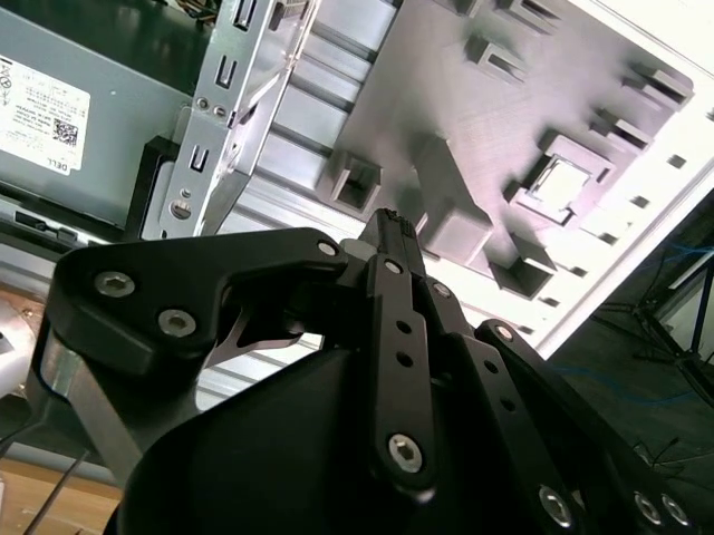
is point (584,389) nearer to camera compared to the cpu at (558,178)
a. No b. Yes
a.
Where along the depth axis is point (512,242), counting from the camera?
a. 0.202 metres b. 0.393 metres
b.
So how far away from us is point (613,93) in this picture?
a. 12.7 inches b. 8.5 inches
a.
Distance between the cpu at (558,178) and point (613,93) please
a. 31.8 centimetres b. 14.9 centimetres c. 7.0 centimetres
c.
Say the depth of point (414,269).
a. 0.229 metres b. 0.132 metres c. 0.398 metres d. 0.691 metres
b.
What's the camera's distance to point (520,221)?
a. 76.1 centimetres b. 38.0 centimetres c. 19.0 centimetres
b.
